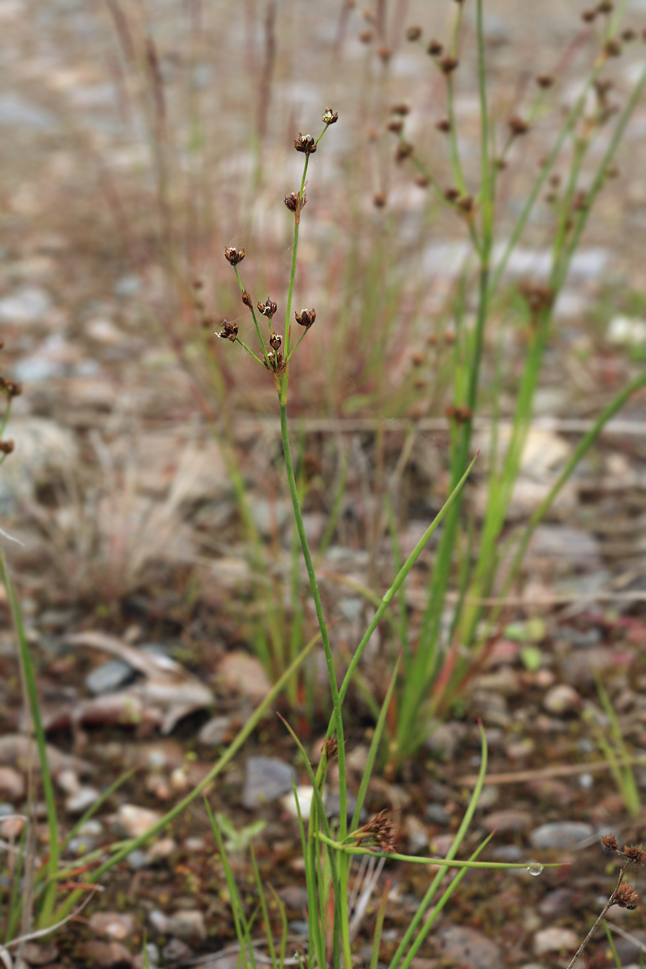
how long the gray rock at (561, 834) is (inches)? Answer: 0.9 in
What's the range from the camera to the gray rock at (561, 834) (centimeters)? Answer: 49.0 cm
